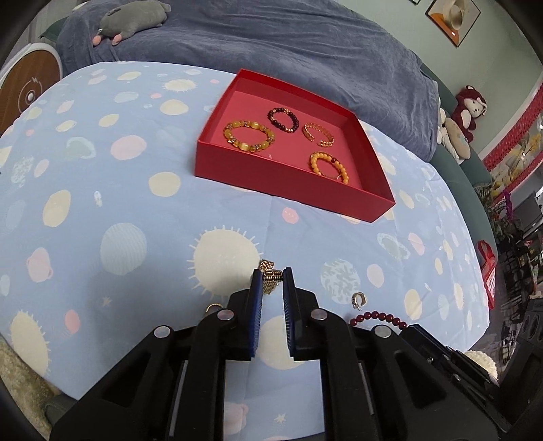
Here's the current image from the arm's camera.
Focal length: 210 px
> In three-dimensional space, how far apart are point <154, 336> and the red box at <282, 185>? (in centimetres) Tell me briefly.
About 18.3 cm, straight-line.
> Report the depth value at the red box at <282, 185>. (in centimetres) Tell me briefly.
21.6 cm from the camera.
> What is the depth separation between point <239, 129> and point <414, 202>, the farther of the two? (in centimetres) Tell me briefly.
9.0 cm.
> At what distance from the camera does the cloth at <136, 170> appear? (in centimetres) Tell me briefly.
The camera is 18.7 cm from the cloth at <136, 170>.
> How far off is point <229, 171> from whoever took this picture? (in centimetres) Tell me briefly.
The camera is 20.3 cm from point <229, 171>.
